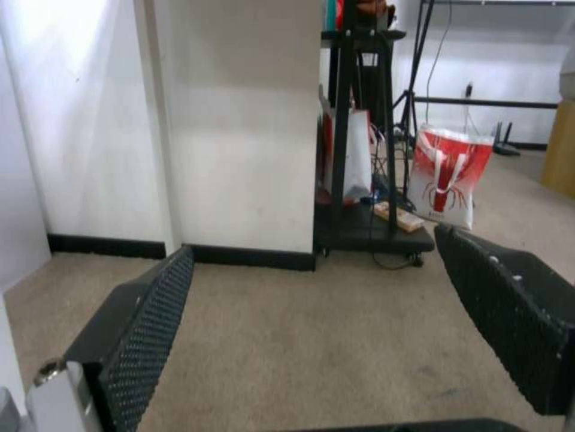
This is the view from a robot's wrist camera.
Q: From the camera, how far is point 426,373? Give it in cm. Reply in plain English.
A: Point 426,373 lies at roughly 65.1 cm from the camera.
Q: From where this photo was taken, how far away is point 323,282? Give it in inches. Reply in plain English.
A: The camera is separated from point 323,282 by 35.8 in.
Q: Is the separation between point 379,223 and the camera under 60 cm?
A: No.
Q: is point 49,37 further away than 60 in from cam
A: No.
